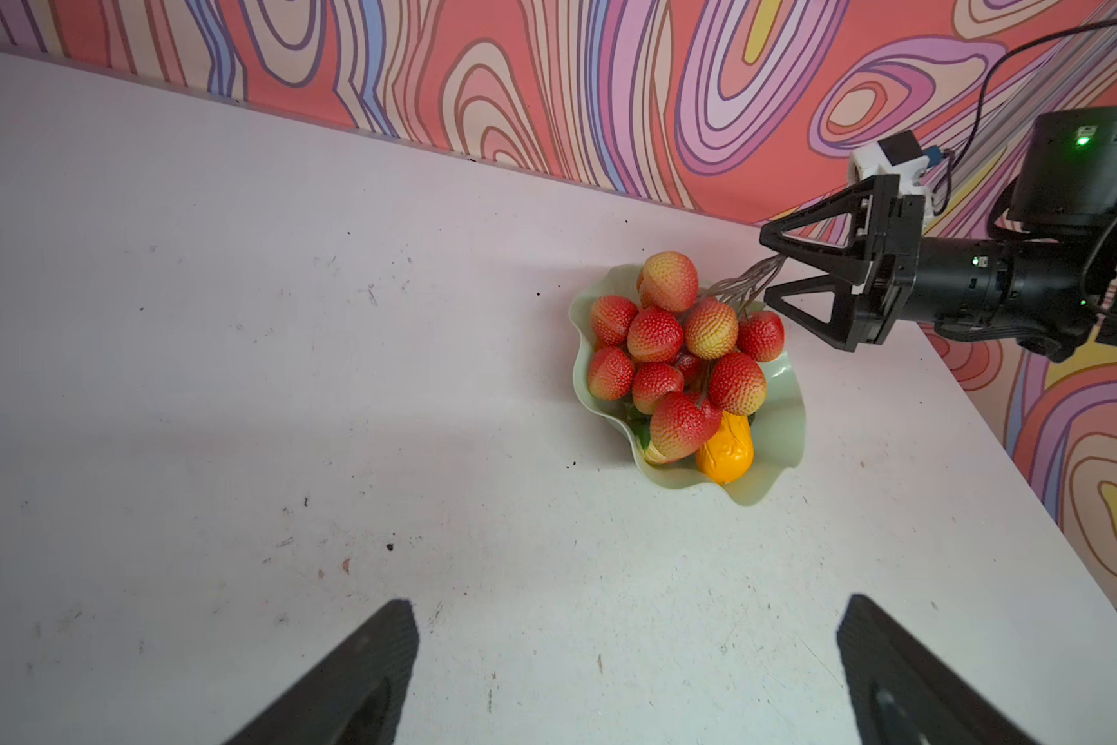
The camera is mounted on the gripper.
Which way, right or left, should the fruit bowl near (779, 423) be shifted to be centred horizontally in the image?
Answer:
left
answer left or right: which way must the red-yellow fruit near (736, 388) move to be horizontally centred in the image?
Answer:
left
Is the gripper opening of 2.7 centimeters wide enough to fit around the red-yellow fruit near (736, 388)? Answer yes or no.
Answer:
no
